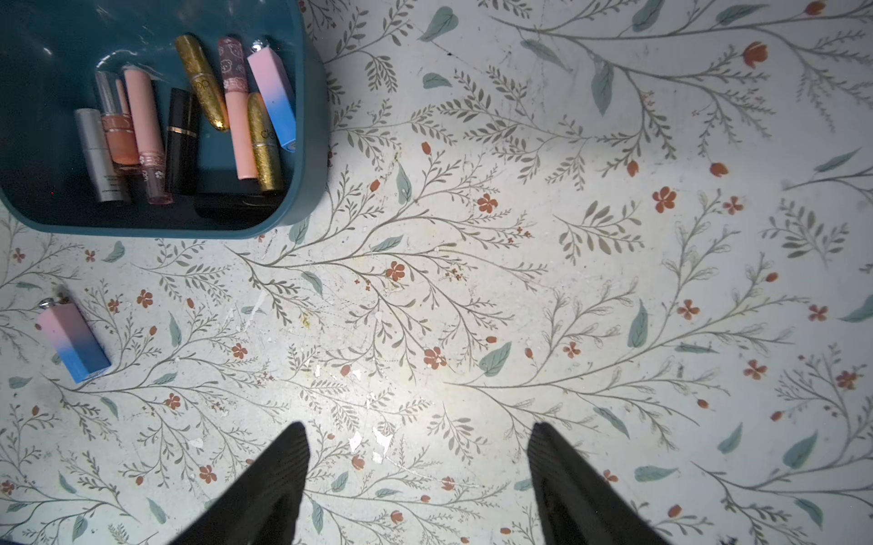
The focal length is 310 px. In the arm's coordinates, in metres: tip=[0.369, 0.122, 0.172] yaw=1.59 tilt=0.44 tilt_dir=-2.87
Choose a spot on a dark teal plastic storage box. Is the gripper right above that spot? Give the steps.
Dark teal plastic storage box: pixel (314, 142)
Going straight down, the gripper lands at: (447, 324)
Error right in the picture ≈ -0.092 m
Error up in the picture ≈ 0.127 m
Picture right, in the arm's axes = (cos(yaw), sin(yaw)) = (cos(1.59), sin(1.59)) = (-0.019, 1.000)
Picture up, in the arm's axes = (-sin(yaw), cos(yaw)) = (-1.000, -0.019)
Move = error right * picture right + error up * picture up = -0.092 * (-0.019, 1.000) + 0.127 * (-1.000, -0.019) = (-0.125, -0.094) m
New position = tip + move = (0.369, 0.122) + (-0.125, -0.094) = (0.244, 0.028) m
Distance to move = sqrt((-0.125)^2 + (-0.094)^2) = 0.156 m
Lined up (within 0.02 m)? 0.156 >= 0.02, so no
